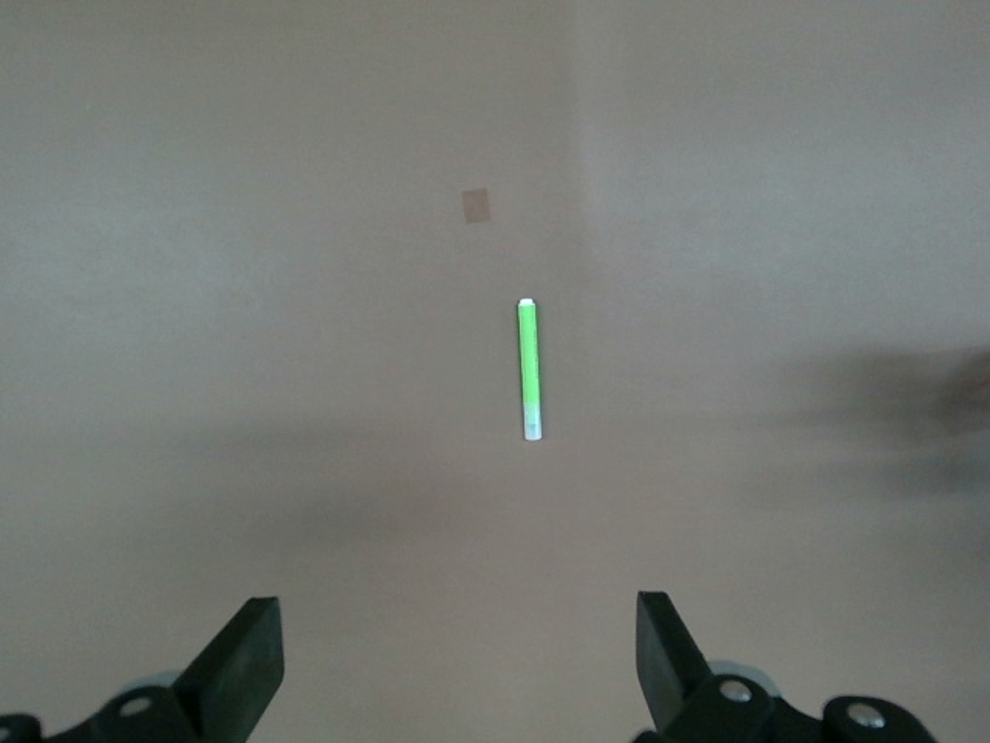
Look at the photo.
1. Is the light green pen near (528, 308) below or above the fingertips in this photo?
Above.
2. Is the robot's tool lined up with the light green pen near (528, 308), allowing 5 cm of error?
No.
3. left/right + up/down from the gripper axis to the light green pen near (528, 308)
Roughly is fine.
Right: 1 in, then up: 4 in.
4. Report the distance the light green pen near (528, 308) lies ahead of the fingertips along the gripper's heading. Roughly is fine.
16 in.
